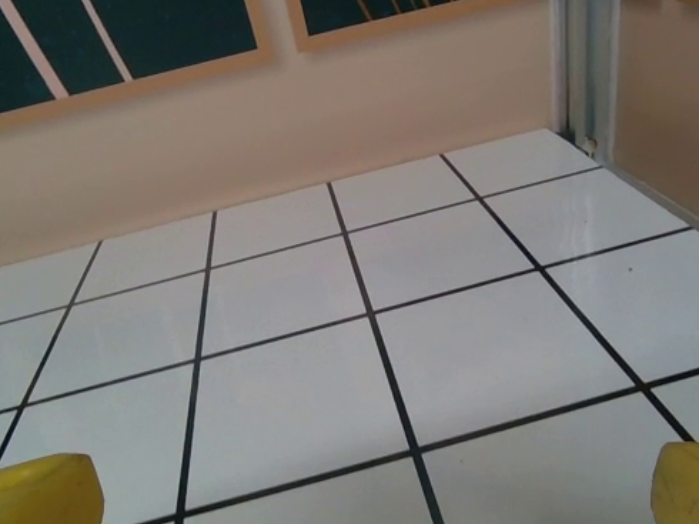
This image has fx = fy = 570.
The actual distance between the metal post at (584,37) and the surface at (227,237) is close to 341 millimetres.
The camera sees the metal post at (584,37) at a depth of 473 millimetres.
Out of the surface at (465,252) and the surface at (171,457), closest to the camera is the surface at (171,457).
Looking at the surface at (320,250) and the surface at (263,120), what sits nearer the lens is the surface at (320,250).
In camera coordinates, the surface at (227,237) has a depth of 436 millimetres.
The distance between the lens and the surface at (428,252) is 358 millimetres.
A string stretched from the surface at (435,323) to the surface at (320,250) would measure 120 millimetres.
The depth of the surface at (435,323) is 297 millimetres.
